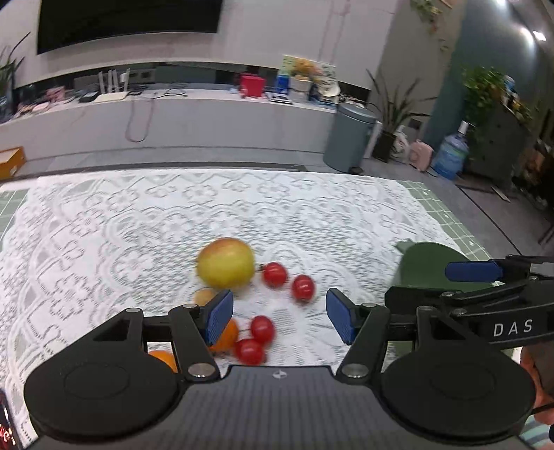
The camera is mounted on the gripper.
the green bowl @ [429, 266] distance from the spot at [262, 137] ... 1413 millimetres.
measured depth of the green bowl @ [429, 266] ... 339 millimetres.
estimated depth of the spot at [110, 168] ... 1189 millimetres.
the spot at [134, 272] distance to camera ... 294 millimetres.
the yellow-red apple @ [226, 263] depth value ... 276 millimetres.
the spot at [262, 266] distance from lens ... 321 millimetres.
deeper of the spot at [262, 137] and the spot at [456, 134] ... The spot at [456, 134].
